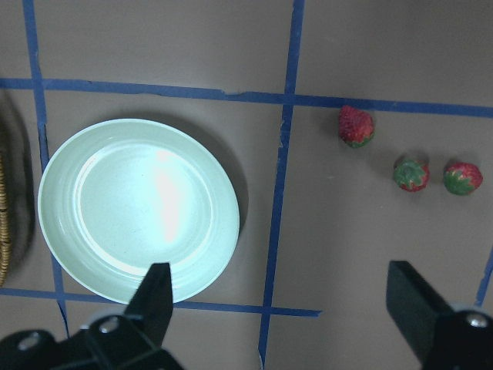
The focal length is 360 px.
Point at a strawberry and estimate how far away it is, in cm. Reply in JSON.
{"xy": [357, 127], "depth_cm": 32.0}
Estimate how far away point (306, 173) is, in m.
0.363
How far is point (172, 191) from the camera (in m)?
0.363
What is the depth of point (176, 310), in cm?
41.8
